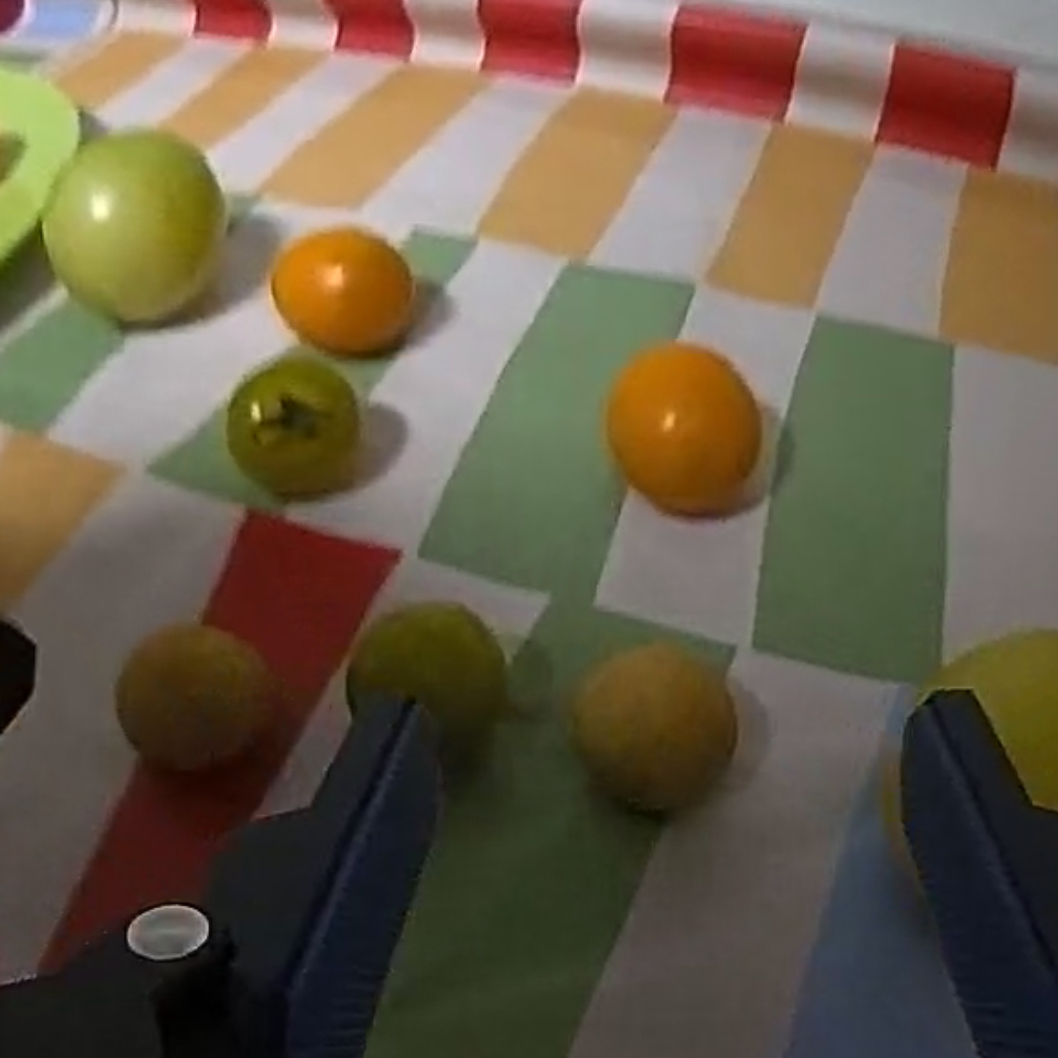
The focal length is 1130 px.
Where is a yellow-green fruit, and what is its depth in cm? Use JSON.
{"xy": [656, 709], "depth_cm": 17.8}
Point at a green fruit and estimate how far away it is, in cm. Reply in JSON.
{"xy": [443, 659], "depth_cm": 17.8}
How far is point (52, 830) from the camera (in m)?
0.166
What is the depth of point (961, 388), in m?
0.281
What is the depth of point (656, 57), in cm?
38.3
